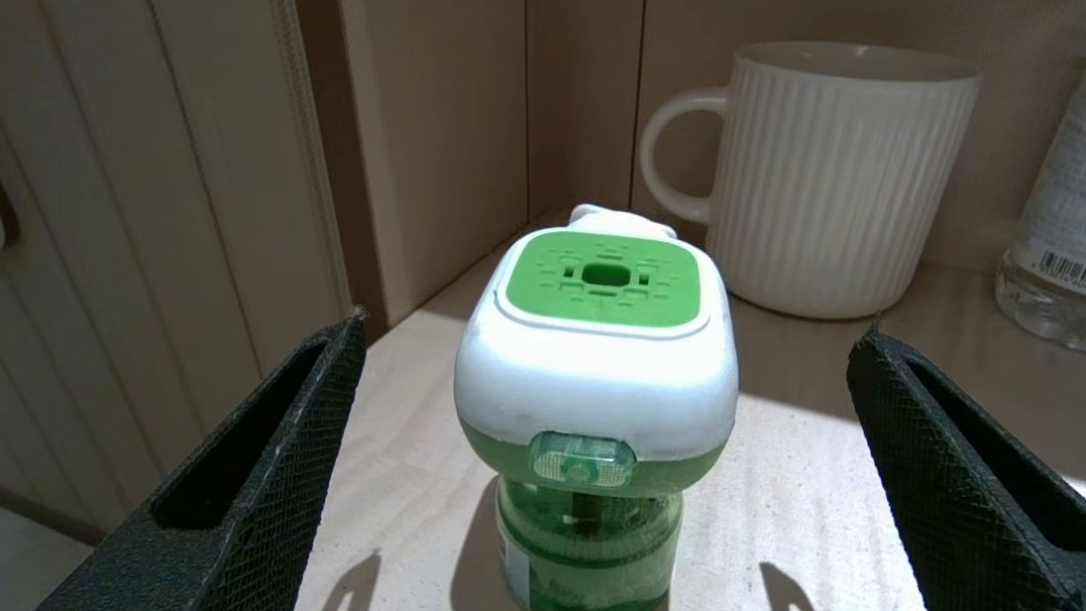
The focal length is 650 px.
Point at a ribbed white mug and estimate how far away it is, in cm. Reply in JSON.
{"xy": [843, 112], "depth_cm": 22.6}
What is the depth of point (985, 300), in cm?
29.1
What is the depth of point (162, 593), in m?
0.068
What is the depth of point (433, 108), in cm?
25.1
